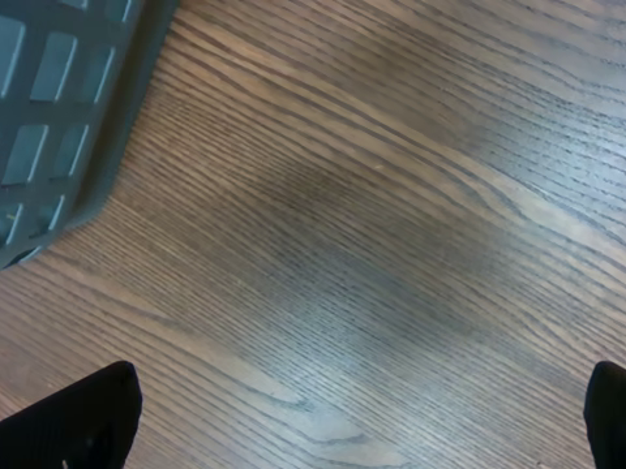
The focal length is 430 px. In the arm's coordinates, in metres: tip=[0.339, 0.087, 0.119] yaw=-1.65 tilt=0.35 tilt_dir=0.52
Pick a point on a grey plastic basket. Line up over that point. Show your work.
Grey plastic basket: at (39, 149)
Where the gripper would land: (404, 260)
Error right in the image ≈ -0.147 m
Error up in the image ≈ 0.054 m
Image right, in the arm's axes = (cos(yaw), sin(yaw)) = (cos(-1.65), sin(-1.65)) = (-0.079, -0.997)
Image up, in the arm's axes = (-sin(yaw), cos(yaw)) = (0.997, -0.079)
Move = error right × image right + error up × image up = -0.147 × (-0.079, -0.997) + 0.054 × (0.997, -0.079) = (0.065, 0.142) m
New position = tip + move = (0.339, 0.087) + (0.065, 0.142) = (0.404, 0.229) m
Length of the move = √(0.065² + 0.142²) = 0.156 m
Lined up before moving (within 0.02 m)? 0.156 ≥ 0.02, so no
